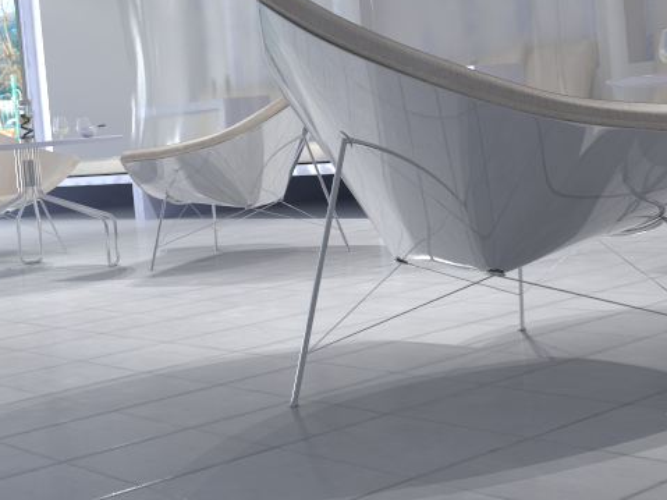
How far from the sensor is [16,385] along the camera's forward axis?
8.60ft

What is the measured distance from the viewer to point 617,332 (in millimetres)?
2708

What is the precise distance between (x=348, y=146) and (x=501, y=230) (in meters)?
0.32

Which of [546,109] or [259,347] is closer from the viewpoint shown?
[546,109]

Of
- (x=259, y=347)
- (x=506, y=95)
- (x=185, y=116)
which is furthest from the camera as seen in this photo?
(x=185, y=116)

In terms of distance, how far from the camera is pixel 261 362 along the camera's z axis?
266cm

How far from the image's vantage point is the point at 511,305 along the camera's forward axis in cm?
318

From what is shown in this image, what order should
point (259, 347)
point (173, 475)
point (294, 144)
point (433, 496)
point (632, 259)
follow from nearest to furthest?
1. point (433, 496)
2. point (173, 475)
3. point (259, 347)
4. point (632, 259)
5. point (294, 144)

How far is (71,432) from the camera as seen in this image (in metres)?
2.15

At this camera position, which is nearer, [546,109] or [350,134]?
[546,109]

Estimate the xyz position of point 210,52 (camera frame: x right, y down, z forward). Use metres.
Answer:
(-0.82, -1.32, 8.17)

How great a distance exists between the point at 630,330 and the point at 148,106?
5.51 meters

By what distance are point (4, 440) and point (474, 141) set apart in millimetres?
948

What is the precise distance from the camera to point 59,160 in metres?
5.98

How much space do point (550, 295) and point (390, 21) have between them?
319cm

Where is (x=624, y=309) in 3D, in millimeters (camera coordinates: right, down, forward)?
(678, 137, 2985)

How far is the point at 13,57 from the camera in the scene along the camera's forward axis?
12.2 metres

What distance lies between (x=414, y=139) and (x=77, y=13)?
29.8ft

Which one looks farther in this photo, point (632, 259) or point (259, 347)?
point (632, 259)

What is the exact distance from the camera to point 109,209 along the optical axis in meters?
9.56

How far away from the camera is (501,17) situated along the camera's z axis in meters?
6.79

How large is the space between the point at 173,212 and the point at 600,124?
6136 millimetres

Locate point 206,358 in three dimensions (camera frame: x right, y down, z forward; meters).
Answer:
(-0.28, 0.24, 2.76)
